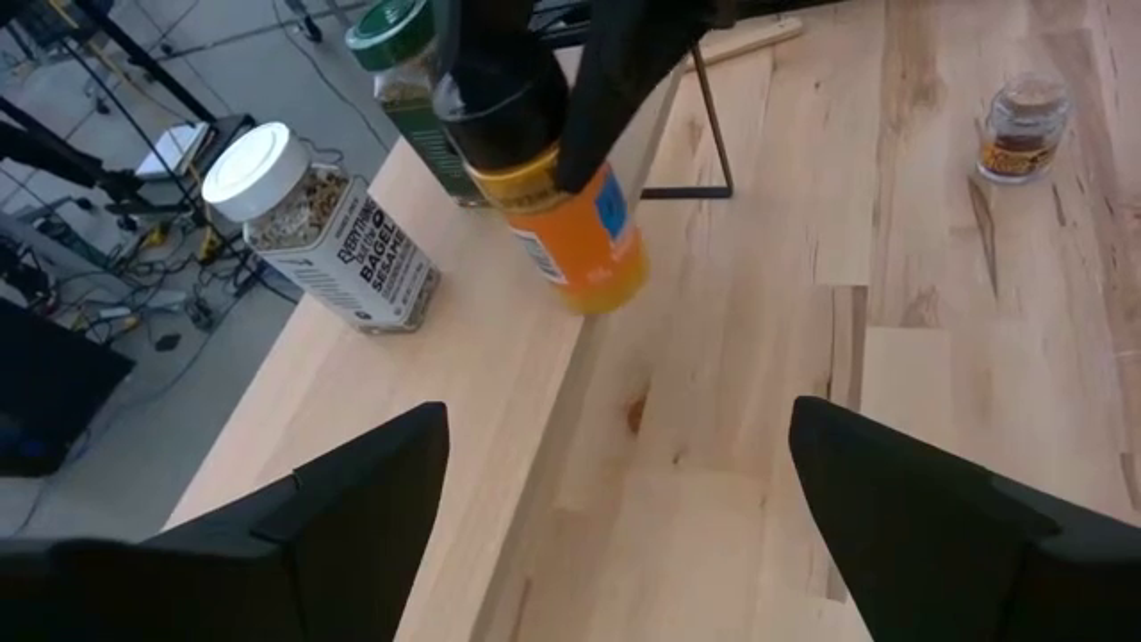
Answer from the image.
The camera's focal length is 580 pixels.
[INFO] the white-lidded jar located at [318, 229] maximum length: 11.1 centimetres
[INFO] required jaw opening for the white-lidded jar located at [318, 229]: 5.4 centimetres
[INFO] more distant of the white-lidded jar located at [318, 229] / the small jar located at [1027, 116]: The small jar
